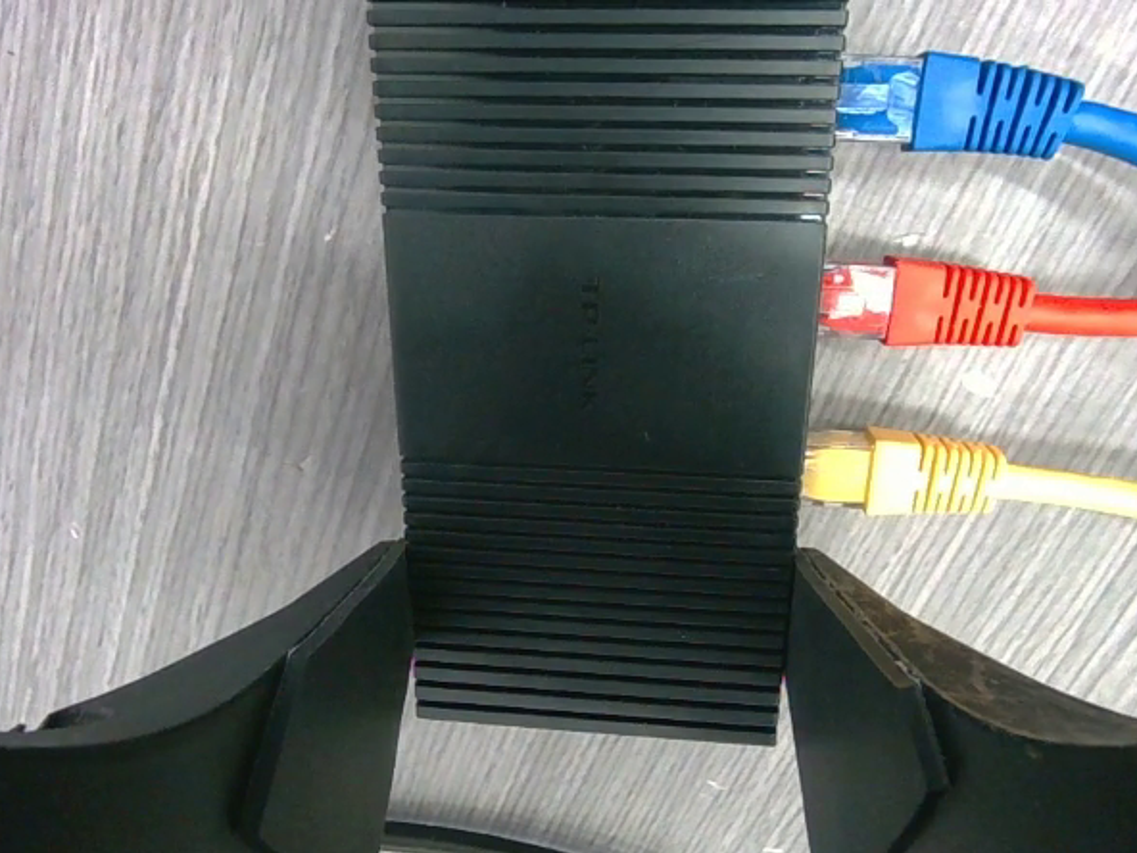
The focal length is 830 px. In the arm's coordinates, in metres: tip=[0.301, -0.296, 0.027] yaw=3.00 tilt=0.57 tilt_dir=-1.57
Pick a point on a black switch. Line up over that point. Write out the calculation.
Black switch: pixel (602, 367)
Spot straight below the gripper: (590, 564)
Error right in the picture ≈ 0.004 m
Error up in the picture ≈ 0.039 m
Picture right, in the arm's axes = (cos(yaw), sin(yaw)) = (cos(3.00), sin(3.00)) = (-0.990, 0.141)
Picture up, in the arm's axes = (-sin(yaw), cos(yaw)) = (-0.141, -0.990)
Move = error right × picture right + error up × picture up = 0.004 × (-0.990, 0.141) + 0.039 × (-0.141, -0.990) = (-0.009, -0.038) m
Target = tip + move = (0.301, -0.296) + (-0.009, -0.038) = (0.292, -0.334) m
Distance to move = √((-0.009)² + (-0.038)²) = 0.039 m
Lined up before moving (within 0.02 m)? 0.039 ≥ 0.02, so no
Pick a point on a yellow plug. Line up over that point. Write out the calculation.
Yellow plug: pixel (919, 471)
Spot straight below the gripper: (590, 564)
Error right in the picture ≈ 0.055 m
Error up in the picture ≈ 0.021 m
Picture right, in the arm's axes = (cos(yaw), sin(yaw)) = (cos(3.00), sin(3.00)) = (-0.990, 0.141)
Picture up, in the arm's axes = (-sin(yaw), cos(yaw)) = (-0.141, -0.990)
Move = error right × picture right + error up × picture up = 0.055 × (-0.990, 0.141) + 0.021 × (-0.141, -0.990) = (-0.057, -0.013) m
Target = tip + move = (0.301, -0.296) + (-0.057, -0.013) = (0.244, -0.309) m
Distance to move = √((-0.057)² + (-0.013)²) = 0.058 m
Lined up before moving (within 0.02 m)? 0.058 ≥ 0.02, so no
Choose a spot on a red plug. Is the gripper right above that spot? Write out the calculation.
Red plug: pixel (936, 306)
Spot straight below the gripper: (590, 564)
Error right in the picture ≈ 0.054 m
Error up in the picture ≈ 0.047 m
Picture right, in the arm's axes = (cos(yaw), sin(yaw)) = (cos(3.00), sin(3.00)) = (-0.990, 0.141)
Picture up, in the arm's axes = (-sin(yaw), cos(yaw)) = (-0.141, -0.990)
Move = error right × picture right + error up × picture up = 0.054 × (-0.990, 0.141) + 0.047 × (-0.141, -0.990) = (-0.060, -0.039) m
Target = tip + move = (0.301, -0.296) + (-0.060, -0.039) = (0.241, -0.335) m
Distance to move = √((-0.060)² + (-0.039)²) = 0.072 m
Lined up (within 0.02 m)? 0.072 ≥ 0.02, so no
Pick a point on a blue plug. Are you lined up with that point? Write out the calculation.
Blue plug: pixel (968, 100)
Spot straight below the gripper: (590, 564)
Error right in the picture ≈ 0.054 m
Error up in the picture ≈ 0.076 m
Picture right, in the arm's axes = (cos(yaw), sin(yaw)) = (cos(3.00), sin(3.00)) = (-0.990, 0.141)
Picture up, in the arm's axes = (-sin(yaw), cos(yaw)) = (-0.141, -0.990)
Move = error right × picture right + error up × picture up = 0.054 × (-0.990, 0.141) + 0.076 × (-0.141, -0.990) = (-0.064, -0.068) m
Target = tip + move = (0.301, -0.296) + (-0.064, -0.068) = (0.237, -0.364) m
Distance to move = √((-0.064)² + (-0.068)²) = 0.093 m
Lined up (within 0.02 m)? 0.093 ≥ 0.02, so no
